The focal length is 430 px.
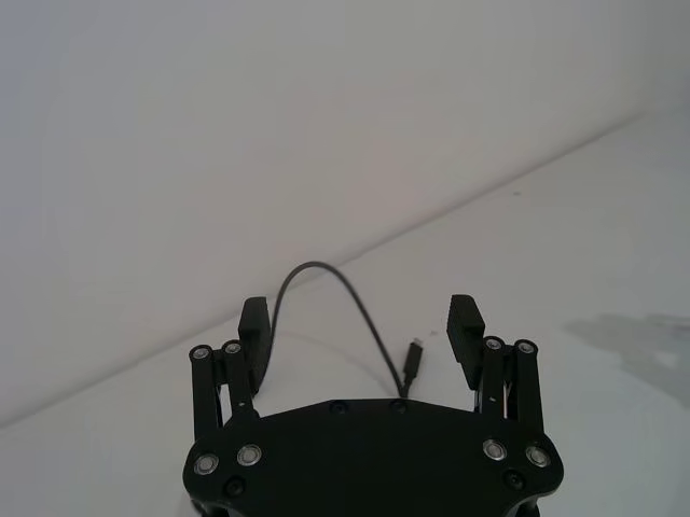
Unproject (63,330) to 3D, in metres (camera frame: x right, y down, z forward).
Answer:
(-0.229, 0.057, 0.342)

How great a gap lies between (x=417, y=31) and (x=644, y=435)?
1.307ft

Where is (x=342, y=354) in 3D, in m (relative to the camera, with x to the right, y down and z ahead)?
(-0.001, 0.079, 0.357)

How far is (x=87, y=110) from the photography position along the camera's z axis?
0.29m

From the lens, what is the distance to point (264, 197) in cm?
38.7

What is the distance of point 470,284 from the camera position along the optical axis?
16.41 inches

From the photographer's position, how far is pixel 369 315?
0.40 metres

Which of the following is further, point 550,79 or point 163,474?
point 550,79

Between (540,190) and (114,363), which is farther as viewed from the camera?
(540,190)

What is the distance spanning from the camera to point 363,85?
16.26 inches

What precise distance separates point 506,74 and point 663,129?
41.0 centimetres

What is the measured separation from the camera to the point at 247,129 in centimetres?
35.6

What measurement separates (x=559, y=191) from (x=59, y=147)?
1.858 ft

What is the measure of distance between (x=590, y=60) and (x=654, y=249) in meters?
0.31

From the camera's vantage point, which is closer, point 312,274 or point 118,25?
point 118,25

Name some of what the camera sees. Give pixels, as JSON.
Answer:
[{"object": "data cable", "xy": [325, 268]}]

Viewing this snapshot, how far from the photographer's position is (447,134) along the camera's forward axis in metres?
0.50

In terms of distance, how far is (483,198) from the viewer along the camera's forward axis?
578 millimetres
